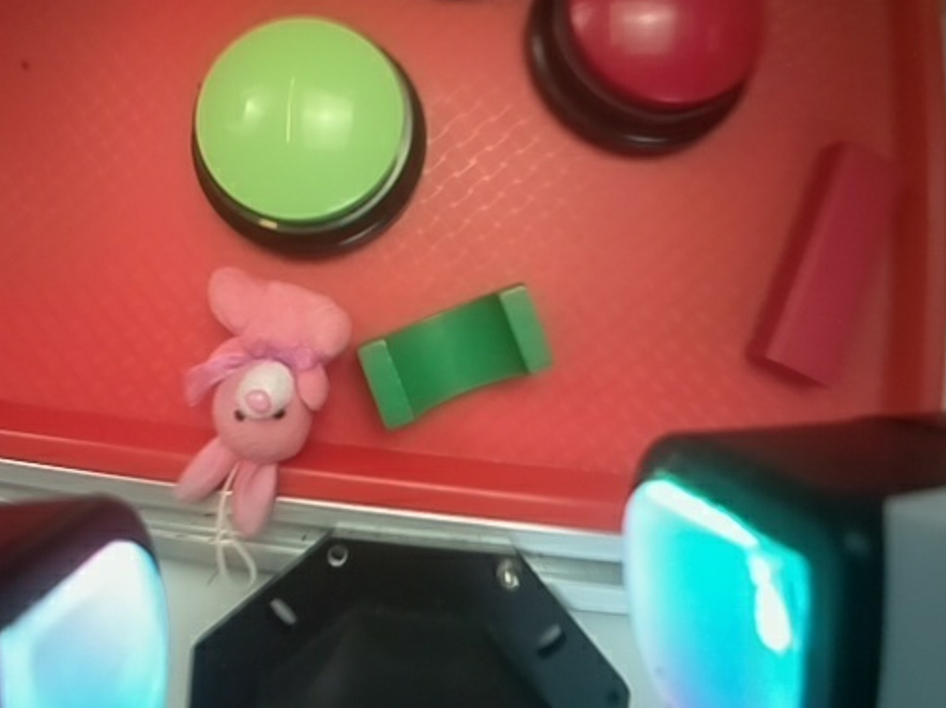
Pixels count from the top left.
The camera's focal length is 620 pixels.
**Question:** For a two-finger grasp, how wide is the small dark green block?
(A) 0.6 inches (B) 1.2 inches (C) 0.1 inches (D) 0.3 inches
**Answer:** (B) 1.2 inches

**Question:** Distance from the small dark green block seen at column 455, row 353 to the pale green domed button seen at column 304, row 132?
(A) 3.5 inches (B) 5.8 inches
**Answer:** (A) 3.5 inches

**Question:** The small dark green block, length end to end?
(A) 0.8 inches (B) 1.3 inches (C) 0.4 inches (D) 2.4 inches
**Answer:** (D) 2.4 inches

**Question:** Looking at this photo, what's the depth of the small dark green block?
(A) 8.5 inches (B) 26.3 inches (C) 12.4 inches (D) 18.1 inches
**Answer:** (A) 8.5 inches

